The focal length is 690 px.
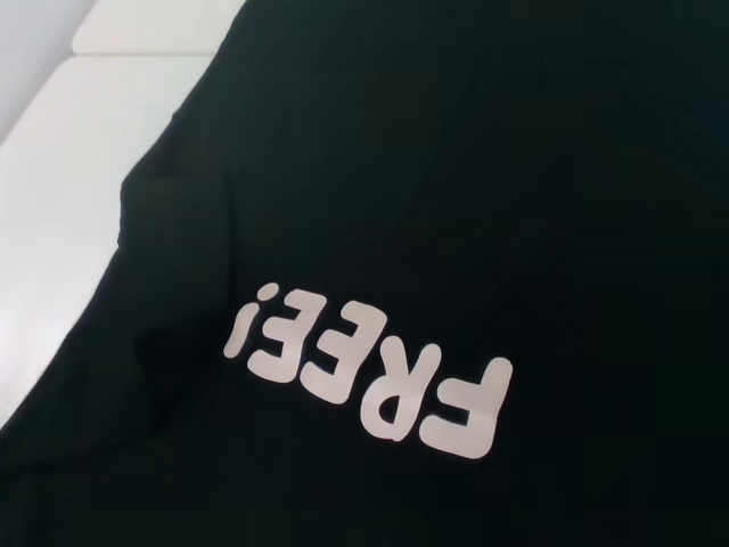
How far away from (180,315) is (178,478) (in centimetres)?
10.4

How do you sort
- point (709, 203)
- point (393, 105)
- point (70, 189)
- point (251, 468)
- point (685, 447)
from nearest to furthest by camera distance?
point (685, 447) → point (709, 203) → point (251, 468) → point (393, 105) → point (70, 189)

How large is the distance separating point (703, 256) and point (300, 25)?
352 millimetres

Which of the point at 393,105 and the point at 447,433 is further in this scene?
the point at 393,105

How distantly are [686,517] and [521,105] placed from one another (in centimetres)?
22.3

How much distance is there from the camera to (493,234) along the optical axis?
34.6 cm

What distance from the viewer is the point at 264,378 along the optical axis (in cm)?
37.6

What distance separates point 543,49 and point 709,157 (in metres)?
0.12

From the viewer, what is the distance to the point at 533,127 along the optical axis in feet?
1.20

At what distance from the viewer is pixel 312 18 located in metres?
0.52

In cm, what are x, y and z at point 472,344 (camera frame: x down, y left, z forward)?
(3.3, -4.7, 32.2)

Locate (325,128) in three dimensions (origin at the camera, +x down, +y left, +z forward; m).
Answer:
(-0.096, 0.030, 0.453)

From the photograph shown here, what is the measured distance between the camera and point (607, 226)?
317mm

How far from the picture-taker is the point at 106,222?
0.53 m

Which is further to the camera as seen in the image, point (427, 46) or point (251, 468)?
point (427, 46)

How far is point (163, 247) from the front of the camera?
0.47 metres

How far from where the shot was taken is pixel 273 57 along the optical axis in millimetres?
519

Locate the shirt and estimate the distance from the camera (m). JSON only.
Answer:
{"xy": [456, 171], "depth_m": 0.378}
